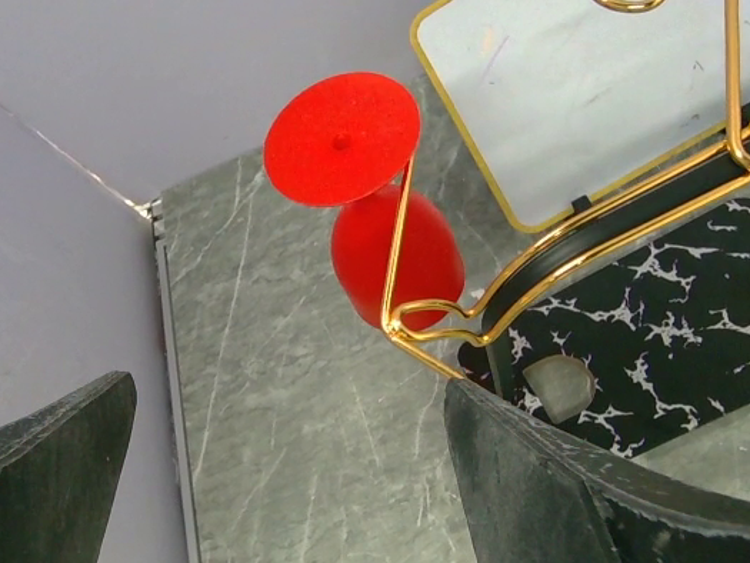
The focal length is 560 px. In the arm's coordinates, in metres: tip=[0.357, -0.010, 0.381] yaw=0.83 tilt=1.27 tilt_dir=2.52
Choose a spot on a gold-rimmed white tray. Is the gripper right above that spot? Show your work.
Gold-rimmed white tray: at (580, 86)
Spot straight below the gripper: (459, 490)
Gap right in the image ~ 0.139 m
Gap up in the image ~ 0.312 m
Image right, in the arm's axes = (cos(yaw), sin(yaw)) = (cos(0.83), sin(0.83)) = (0.675, 0.738)
Image up, in the arm's axes = (-sin(yaw), cos(yaw)) = (-0.738, 0.675)
Move = gap right * image right + gap up * image up = 0.139 * (0.675, 0.738) + 0.312 * (-0.738, 0.675) = (-0.136, 0.313) m
New position = tip + move = (0.357, -0.010) + (-0.136, 0.313) = (0.221, 0.303) m
Length of the move = sqrt((-0.136)**2 + 0.313**2) = 0.341 m
Lined up (within 0.02 m)? 0.341 >= 0.02, so no
